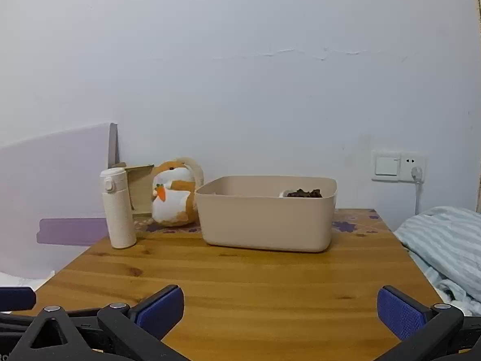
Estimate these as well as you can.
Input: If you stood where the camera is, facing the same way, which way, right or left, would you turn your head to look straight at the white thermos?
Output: left
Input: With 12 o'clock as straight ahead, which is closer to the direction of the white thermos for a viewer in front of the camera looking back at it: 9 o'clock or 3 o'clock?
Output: 3 o'clock
